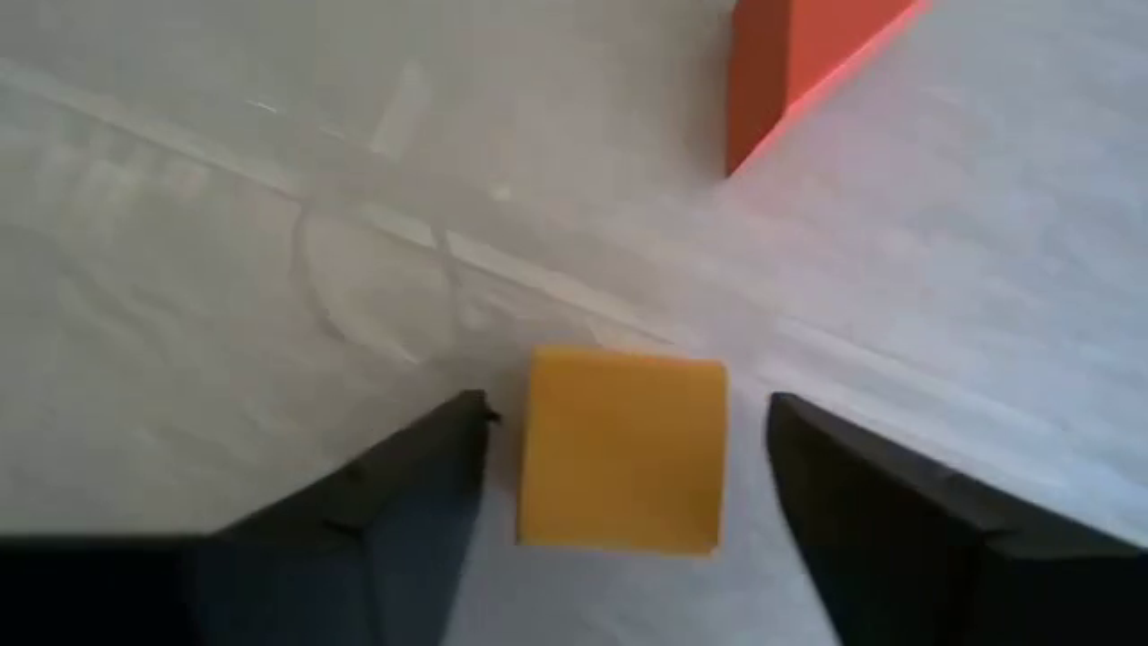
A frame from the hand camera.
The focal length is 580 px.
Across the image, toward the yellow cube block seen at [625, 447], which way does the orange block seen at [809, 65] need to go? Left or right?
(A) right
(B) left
(B) left
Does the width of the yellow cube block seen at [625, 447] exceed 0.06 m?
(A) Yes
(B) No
(B) No
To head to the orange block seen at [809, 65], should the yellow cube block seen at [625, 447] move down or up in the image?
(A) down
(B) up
(B) up
